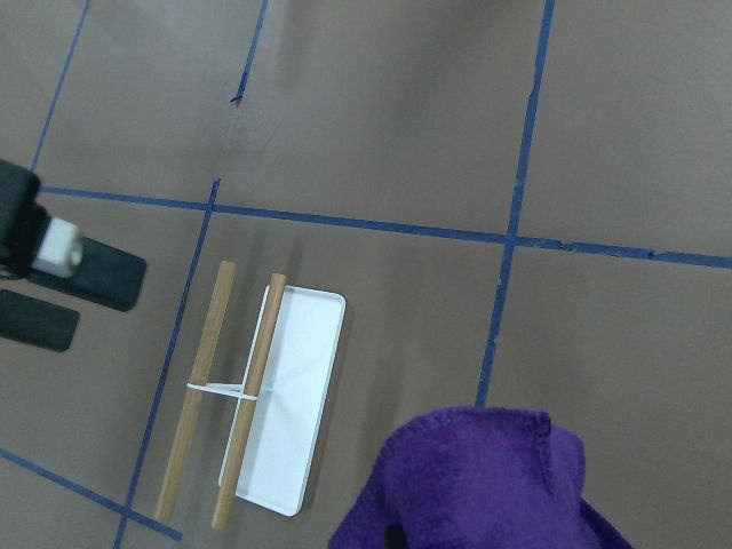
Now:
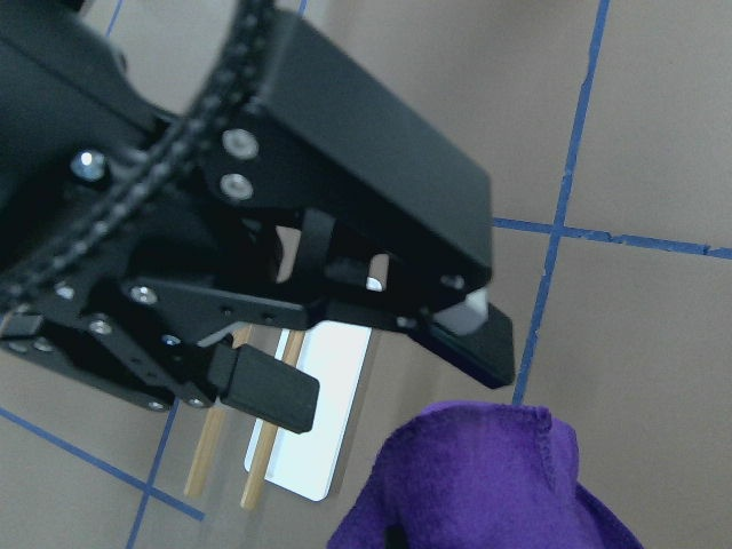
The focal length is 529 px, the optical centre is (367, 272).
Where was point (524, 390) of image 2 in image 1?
[485, 398]
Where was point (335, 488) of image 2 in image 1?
[307, 504]
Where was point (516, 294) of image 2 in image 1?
[474, 304]
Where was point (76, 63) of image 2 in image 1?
moved
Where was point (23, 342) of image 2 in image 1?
moved
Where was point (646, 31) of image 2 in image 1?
[589, 42]
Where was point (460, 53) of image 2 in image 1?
[413, 68]
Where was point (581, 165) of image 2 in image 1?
[531, 175]
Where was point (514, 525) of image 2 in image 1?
moved
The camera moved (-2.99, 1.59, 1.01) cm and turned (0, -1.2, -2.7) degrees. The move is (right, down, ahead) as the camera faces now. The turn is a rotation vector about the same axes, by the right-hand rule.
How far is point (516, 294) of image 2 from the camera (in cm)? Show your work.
Same point in image 1: (474, 304)
Lens distortion: small
With the camera's turn undone = (474, 304) rotated by (0, 1.2, 2.7) degrees = (484, 309)
Shift in x = 484 - 516 = -32 px
Pixels from centre = 484 - 367 = 117 px
Depth = (focal length * move right - pixels from centre * move ahead) / shift = (529 * (-2.99) - 117 * 1.01) / (-32) = (-1581.71 - 118.17) / (-32) = -1699.88 / (-32) = 53.1 cm
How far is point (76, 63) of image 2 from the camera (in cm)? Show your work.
Same point in image 1: it moved, so can't triangulate
Estimated depth: about 9.7 cm
